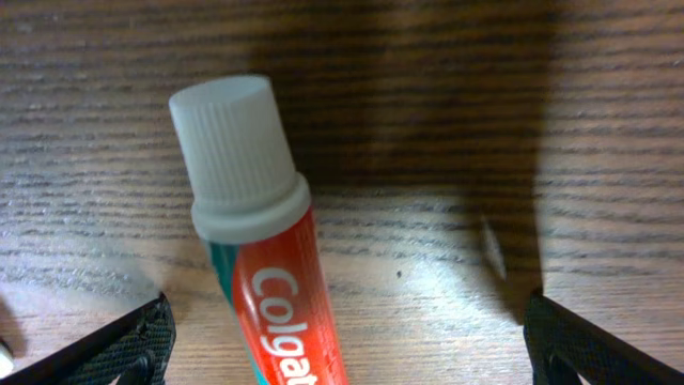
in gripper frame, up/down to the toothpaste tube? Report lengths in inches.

1.7 up

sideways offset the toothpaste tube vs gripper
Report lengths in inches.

0.6 to the left

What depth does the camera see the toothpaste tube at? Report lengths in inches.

2.3

